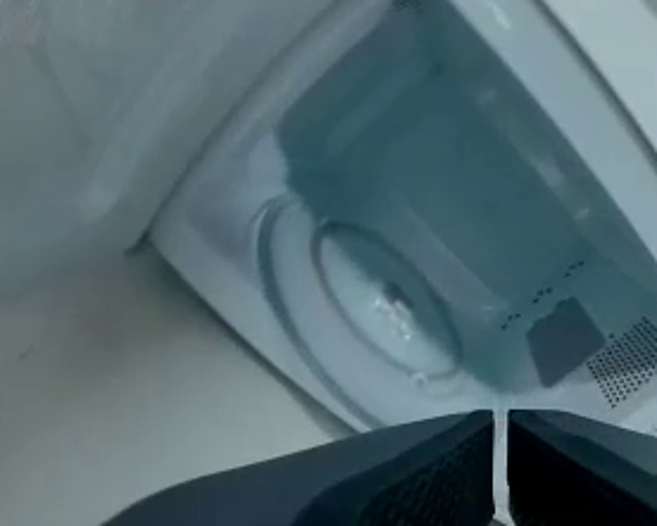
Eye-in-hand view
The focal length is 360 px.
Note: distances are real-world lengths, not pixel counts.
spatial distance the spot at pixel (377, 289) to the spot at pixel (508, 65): 227 millimetres
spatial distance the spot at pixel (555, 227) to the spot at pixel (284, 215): 318 millimetres
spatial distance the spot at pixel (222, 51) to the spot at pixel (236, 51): 7 millimetres
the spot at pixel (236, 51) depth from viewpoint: 144 millimetres
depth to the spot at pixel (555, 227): 381 millimetres
